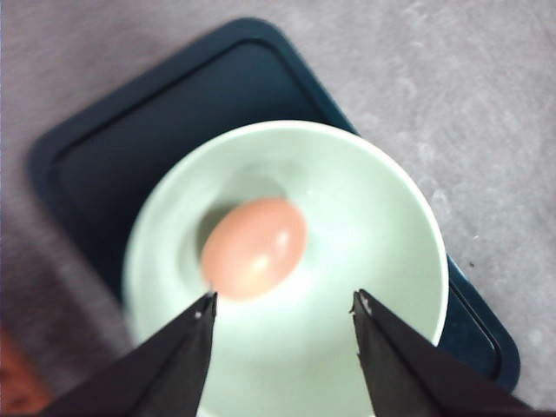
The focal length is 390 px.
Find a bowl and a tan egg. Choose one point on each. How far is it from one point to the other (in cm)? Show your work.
Bowl: at (284, 360), depth: about 20.9 cm
Tan egg: at (255, 247), depth: about 19.6 cm
Gap across the image: about 6.2 cm
Depth gap = 20.9 - 19.6 = 1.3 cm
Total distance = sqrt(gap across the image^2 + depth gap^2) = sqrt(6.2^2 + 1.3^2) = 6.3 cm
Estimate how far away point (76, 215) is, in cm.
21.0
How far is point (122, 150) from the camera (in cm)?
21.8
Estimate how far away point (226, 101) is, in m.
0.231
